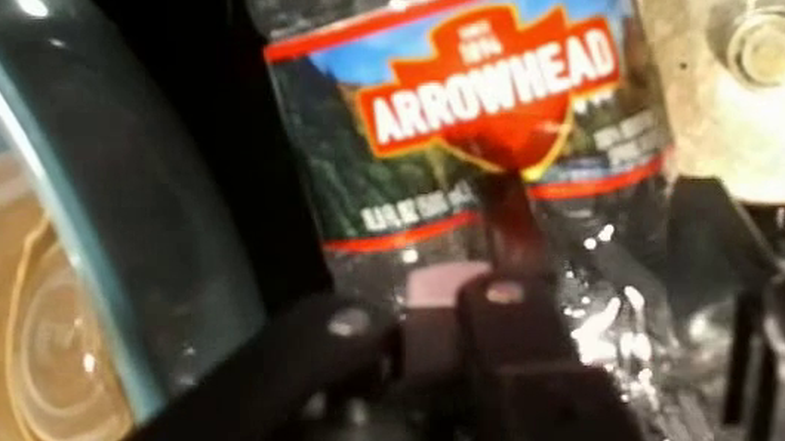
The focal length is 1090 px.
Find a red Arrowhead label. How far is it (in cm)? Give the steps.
Pixel: (482, 98)
Edge pixels: (478, 164), (500, 5)
Size in pixels = √((500 - 478)² + (164 - 5)²) = 161 px
Physical size ≈ 2.5 cm
Depth = focal length × physical size / size in pixels = 1090 × 2.5 / 161 = 16.9 cm
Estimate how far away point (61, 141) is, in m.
0.15
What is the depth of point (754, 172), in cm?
22.1
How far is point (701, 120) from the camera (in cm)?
22.2
